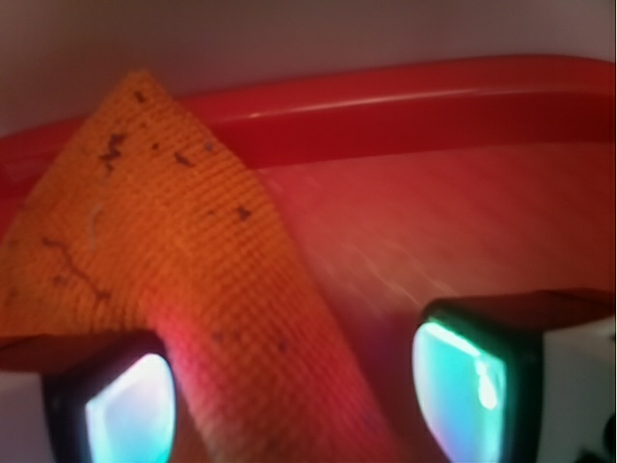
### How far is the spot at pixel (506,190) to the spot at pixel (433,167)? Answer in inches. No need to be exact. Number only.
1

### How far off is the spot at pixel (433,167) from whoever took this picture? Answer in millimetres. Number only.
98

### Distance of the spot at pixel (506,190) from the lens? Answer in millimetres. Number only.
93

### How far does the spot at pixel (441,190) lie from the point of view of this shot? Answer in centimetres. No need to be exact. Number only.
10

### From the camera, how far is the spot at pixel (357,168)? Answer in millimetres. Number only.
102

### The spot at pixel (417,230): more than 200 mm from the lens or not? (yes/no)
No

